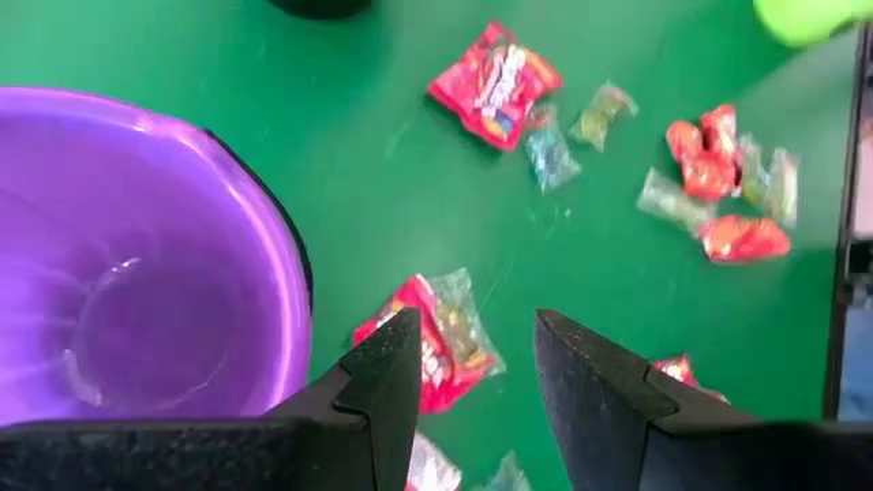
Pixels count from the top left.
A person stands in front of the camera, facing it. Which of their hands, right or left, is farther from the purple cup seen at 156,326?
left

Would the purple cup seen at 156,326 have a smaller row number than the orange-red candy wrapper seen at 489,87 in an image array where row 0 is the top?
no

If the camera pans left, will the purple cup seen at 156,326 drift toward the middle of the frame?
yes

